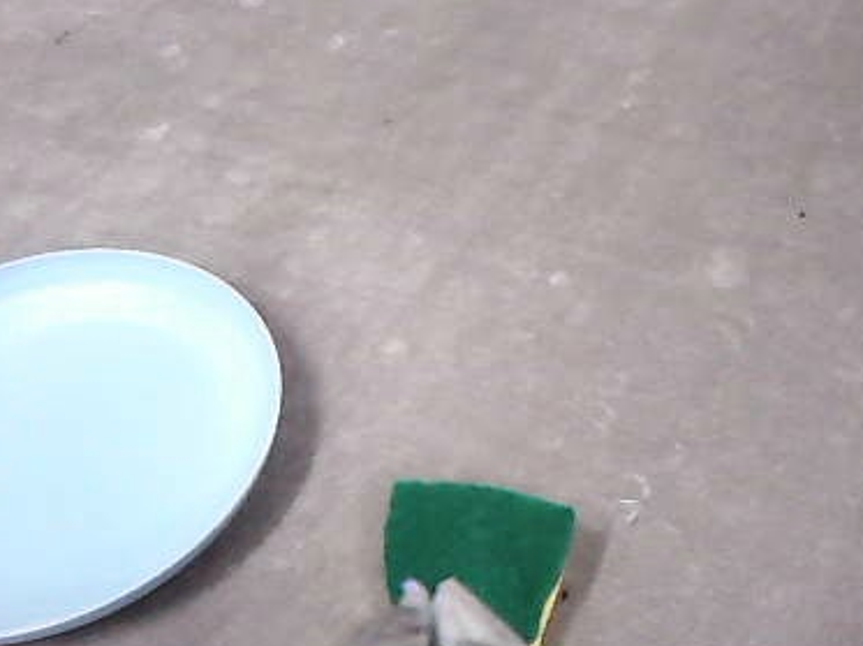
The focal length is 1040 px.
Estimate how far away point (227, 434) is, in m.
0.432
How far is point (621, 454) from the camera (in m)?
0.422
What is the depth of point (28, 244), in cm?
53.2
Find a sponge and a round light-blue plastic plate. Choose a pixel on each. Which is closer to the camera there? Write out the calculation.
Sponge: at (500, 540), depth: about 35.9 cm
Round light-blue plastic plate: at (33, 443), depth: about 43.9 cm
Compare the depths: 35.9 < 43.9
Closer: sponge
